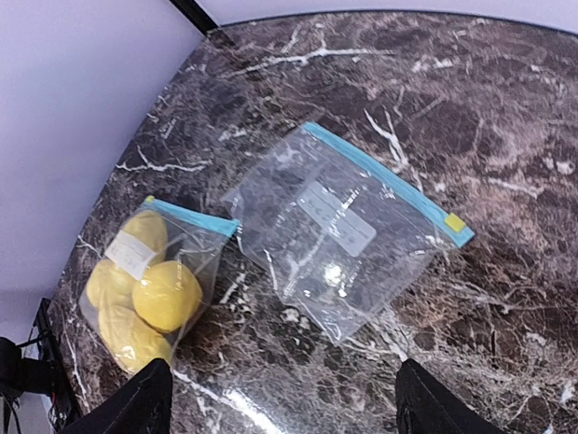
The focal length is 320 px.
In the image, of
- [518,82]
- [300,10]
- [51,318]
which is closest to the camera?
[518,82]

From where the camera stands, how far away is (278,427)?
0.222 m

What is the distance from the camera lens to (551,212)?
180 millimetres

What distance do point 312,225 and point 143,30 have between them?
57.2 cm

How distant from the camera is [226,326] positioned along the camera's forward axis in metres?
0.287

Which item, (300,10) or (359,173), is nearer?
(359,173)

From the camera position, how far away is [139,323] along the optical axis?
27.7 centimetres

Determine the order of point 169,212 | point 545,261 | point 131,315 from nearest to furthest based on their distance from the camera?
point 545,261
point 131,315
point 169,212

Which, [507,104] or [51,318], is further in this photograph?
[51,318]

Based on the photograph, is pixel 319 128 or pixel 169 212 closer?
pixel 319 128

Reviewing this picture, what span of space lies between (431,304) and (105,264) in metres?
0.330

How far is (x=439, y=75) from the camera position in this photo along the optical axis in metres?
0.272

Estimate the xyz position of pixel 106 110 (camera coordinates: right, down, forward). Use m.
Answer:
(-0.362, -0.212, 0.541)

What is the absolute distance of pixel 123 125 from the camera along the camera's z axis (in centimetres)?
57.7

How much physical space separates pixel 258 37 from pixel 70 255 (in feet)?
1.786

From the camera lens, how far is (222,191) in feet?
1.182

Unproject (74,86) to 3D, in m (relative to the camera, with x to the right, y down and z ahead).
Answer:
(-0.408, -0.249, 0.478)

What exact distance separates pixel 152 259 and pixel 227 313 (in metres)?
0.088

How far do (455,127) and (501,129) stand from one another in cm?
4.1

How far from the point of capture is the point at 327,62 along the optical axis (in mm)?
359

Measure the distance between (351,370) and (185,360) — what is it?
0.176 meters

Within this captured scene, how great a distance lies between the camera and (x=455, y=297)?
0.654 ft

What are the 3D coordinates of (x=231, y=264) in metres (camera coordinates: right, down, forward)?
(-0.057, 0.047, 0.311)
